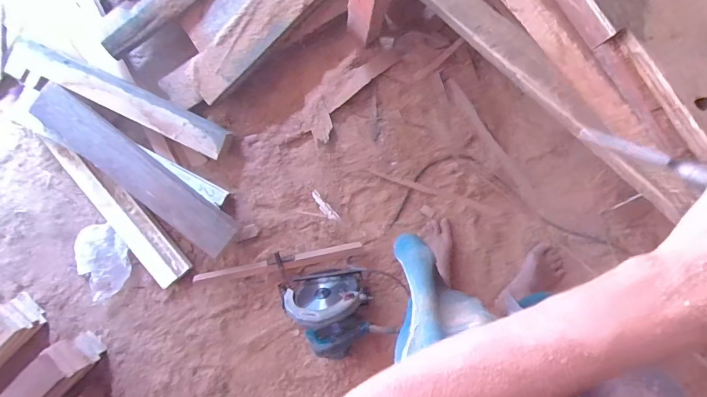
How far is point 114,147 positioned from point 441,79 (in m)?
0.825

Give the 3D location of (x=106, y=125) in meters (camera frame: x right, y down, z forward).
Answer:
(-0.599, -0.179, 1.031)

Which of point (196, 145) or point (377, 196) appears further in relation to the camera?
point (377, 196)

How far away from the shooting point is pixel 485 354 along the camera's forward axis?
0.264 meters

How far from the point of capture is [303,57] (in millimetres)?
1171

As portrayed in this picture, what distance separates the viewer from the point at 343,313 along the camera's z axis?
1029mm

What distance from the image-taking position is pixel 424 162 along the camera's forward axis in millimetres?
1178

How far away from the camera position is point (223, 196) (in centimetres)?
112.9

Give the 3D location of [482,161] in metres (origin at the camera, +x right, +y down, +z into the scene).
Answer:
(0.350, -0.100, 1.159)

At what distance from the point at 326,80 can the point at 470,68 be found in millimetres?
369

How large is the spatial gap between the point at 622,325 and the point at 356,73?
94.0 cm

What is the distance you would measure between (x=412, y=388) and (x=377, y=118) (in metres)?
0.931

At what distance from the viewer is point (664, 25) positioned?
14.42 inches

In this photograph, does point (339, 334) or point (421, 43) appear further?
point (339, 334)

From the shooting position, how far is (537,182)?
3.570ft

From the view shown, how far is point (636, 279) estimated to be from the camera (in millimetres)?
253

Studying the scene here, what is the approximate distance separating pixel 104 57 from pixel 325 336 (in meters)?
0.924

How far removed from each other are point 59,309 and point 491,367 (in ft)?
4.462

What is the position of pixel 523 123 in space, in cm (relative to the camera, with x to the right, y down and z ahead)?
(43.1, -19.1, 108.5)

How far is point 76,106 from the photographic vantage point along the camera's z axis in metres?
0.999
